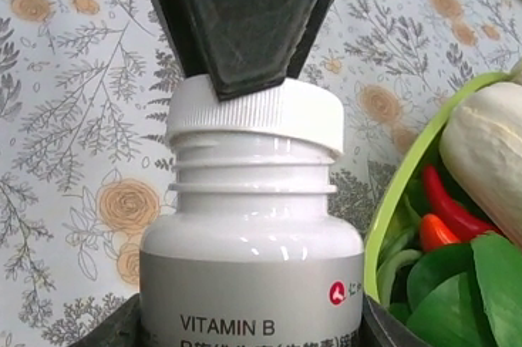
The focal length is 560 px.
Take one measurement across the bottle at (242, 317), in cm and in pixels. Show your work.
Actual size ≈ 4.5 cm
Endpoints: (142, 317), (360, 317)
Size in pixels = 360 − 142 = 218 px
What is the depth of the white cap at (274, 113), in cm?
11.8
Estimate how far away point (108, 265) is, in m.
0.338
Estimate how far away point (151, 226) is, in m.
0.119
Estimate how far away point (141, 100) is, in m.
0.399
